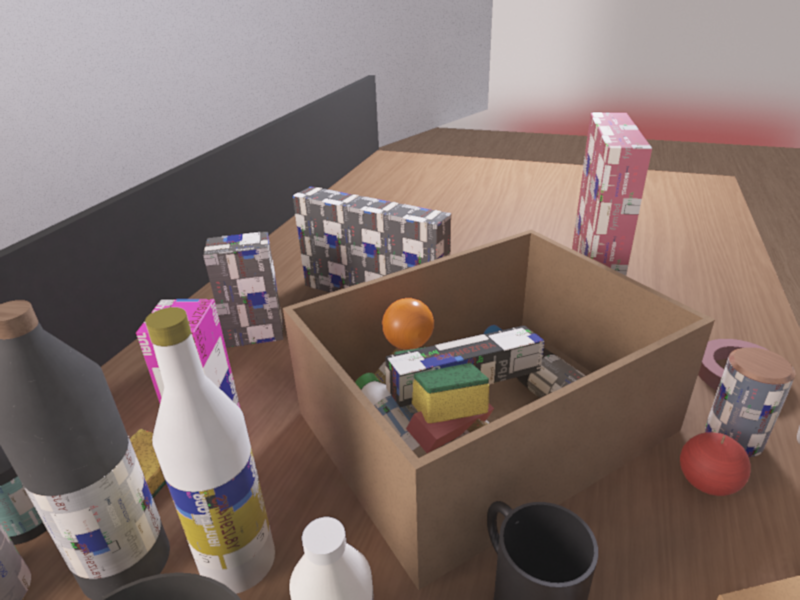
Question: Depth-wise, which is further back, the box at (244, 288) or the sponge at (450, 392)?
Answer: box

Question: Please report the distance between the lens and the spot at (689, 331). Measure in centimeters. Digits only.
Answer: 61.5

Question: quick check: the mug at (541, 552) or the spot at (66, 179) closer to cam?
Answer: mug at (541, 552)

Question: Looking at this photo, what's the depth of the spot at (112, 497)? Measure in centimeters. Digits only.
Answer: 49.9

